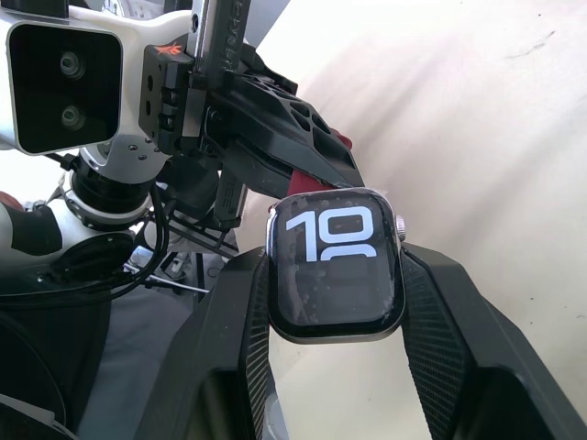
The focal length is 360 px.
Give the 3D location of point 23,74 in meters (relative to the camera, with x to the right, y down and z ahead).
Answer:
(-0.083, -0.044, 0.108)

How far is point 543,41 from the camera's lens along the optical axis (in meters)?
0.18

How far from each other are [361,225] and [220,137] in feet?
0.25

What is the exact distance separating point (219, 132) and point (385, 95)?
170mm

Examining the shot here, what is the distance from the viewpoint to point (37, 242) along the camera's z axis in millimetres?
269

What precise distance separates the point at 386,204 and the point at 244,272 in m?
0.04

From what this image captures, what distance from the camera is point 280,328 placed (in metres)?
0.09

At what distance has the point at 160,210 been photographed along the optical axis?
305 mm

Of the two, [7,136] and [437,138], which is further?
[437,138]

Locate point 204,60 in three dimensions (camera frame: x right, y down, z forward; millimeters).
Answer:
(-34, -58, 133)

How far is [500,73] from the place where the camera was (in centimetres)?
19.7

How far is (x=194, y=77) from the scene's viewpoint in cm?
13.3

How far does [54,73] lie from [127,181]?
0.479 ft

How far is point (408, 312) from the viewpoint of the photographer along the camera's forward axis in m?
0.09

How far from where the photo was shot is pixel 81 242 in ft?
0.93

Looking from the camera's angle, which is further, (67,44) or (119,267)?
(119,267)

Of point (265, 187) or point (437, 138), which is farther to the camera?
point (437, 138)

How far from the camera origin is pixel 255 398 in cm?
6.5

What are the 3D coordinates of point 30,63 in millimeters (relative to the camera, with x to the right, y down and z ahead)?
(-81, -47, 108)

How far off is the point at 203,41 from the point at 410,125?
5.82 inches

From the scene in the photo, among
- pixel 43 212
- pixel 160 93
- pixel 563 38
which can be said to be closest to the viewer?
pixel 160 93

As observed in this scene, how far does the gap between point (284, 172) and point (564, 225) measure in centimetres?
11.1

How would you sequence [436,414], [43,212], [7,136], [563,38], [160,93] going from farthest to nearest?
[43,212] → [563,38] → [160,93] → [7,136] → [436,414]
